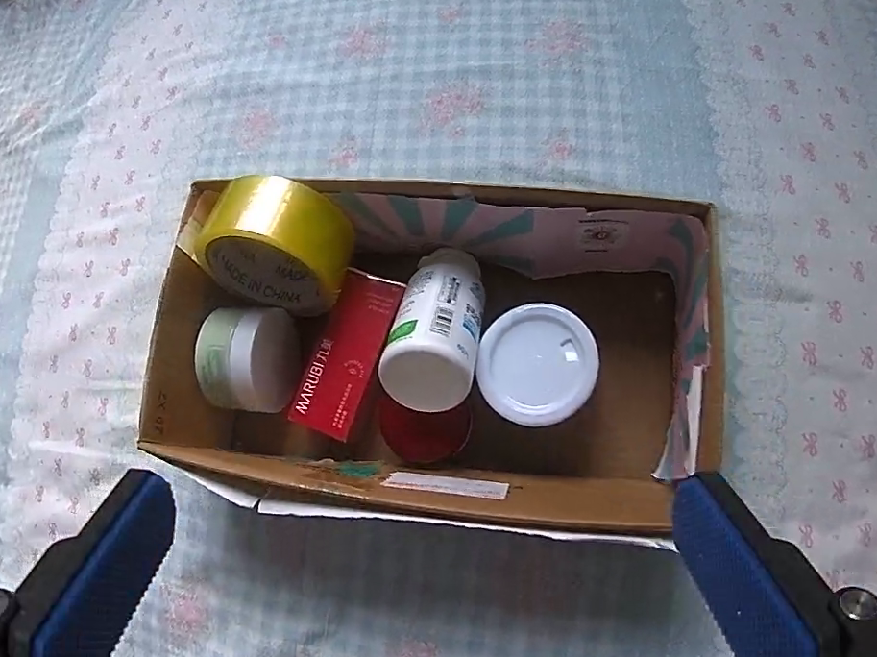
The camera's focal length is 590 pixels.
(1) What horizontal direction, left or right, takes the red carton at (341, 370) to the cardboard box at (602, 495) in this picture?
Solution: right
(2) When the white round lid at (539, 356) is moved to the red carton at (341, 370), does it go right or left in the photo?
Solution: left
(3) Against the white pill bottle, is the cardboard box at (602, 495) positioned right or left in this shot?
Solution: right
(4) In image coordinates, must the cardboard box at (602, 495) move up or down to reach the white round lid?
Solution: up
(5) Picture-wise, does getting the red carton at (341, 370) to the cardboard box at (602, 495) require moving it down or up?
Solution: down
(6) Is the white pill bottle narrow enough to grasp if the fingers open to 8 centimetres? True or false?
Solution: true
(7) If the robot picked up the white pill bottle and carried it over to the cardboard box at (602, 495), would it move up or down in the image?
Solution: down
